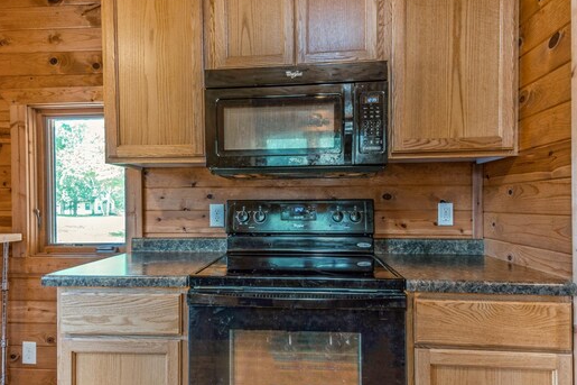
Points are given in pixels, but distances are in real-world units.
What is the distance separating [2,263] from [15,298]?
8.6 inches

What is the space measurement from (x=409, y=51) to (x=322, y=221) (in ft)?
2.65

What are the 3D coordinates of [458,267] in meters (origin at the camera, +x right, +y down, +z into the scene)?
(0.68, 0.30, 1.47)

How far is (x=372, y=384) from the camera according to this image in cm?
120

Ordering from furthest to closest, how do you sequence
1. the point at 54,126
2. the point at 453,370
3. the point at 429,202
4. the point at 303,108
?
the point at 54,126 → the point at 429,202 → the point at 303,108 → the point at 453,370

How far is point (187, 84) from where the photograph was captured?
63.1 inches

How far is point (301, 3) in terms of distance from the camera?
1.56 m

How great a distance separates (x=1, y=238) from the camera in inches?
73.8

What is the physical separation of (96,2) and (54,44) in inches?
13.8

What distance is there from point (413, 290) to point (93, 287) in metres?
1.14

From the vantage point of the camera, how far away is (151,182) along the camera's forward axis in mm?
1953

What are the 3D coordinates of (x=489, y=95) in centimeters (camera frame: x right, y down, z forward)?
(80, -39, 149)

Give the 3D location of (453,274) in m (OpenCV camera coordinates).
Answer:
(0.60, 0.30, 1.32)

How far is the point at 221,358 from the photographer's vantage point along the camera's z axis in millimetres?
1248

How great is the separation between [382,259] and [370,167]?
1.44 feet

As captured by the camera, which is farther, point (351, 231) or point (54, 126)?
point (54, 126)

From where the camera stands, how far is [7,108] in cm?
214

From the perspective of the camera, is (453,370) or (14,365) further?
(14,365)

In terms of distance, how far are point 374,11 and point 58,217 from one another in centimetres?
210

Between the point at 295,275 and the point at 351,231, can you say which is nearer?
the point at 295,275

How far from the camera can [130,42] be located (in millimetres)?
1622

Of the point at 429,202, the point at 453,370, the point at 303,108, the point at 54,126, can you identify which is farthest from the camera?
the point at 54,126

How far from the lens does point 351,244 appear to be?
165cm
